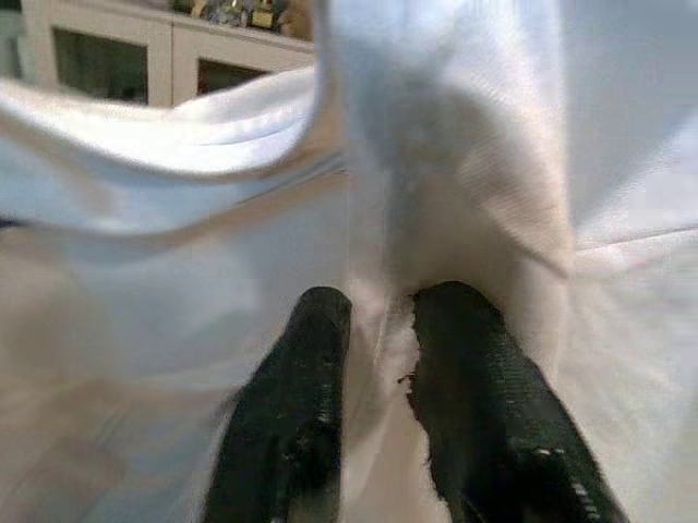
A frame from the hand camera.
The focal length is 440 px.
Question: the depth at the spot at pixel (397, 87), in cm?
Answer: About 6.6 centimetres.

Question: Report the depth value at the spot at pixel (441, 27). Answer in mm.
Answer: About 62 millimetres.

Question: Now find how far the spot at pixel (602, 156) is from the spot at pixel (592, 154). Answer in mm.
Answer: About 2 millimetres.

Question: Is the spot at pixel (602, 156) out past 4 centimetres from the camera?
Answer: Yes.

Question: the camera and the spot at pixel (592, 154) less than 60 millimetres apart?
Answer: No.

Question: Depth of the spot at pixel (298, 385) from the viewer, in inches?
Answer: About 2.5 inches.

